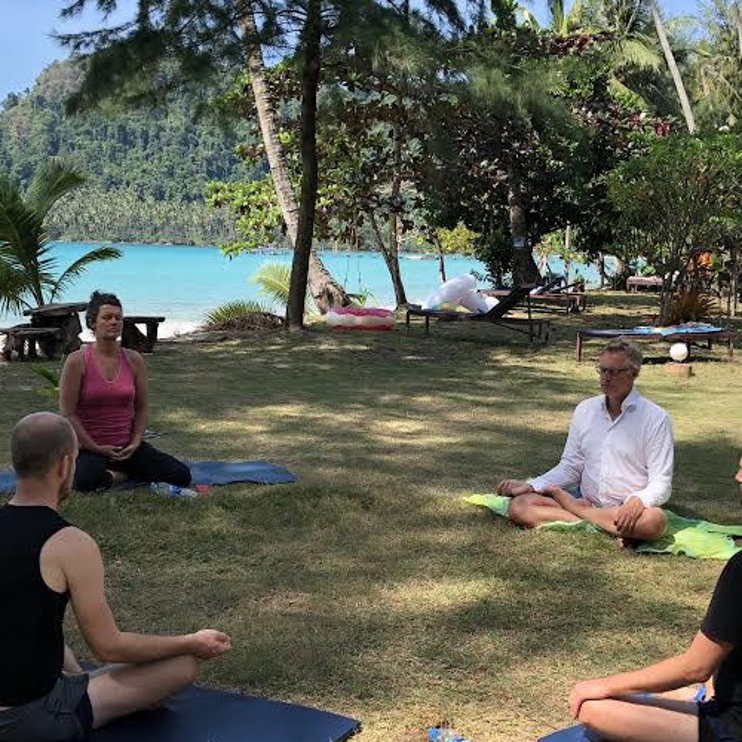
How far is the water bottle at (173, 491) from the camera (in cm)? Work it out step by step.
Edges: (149, 487), (199, 494)
Real size: about 29.0 cm
Apparent size = sqrt((199 - 149)^2 + (494 - 487)^2) = 50 px
Focal length: about 1080 px
Distance from the camera = focal length * real size / apparent size = 1080 * 29.0 / 50 = 626.4 cm
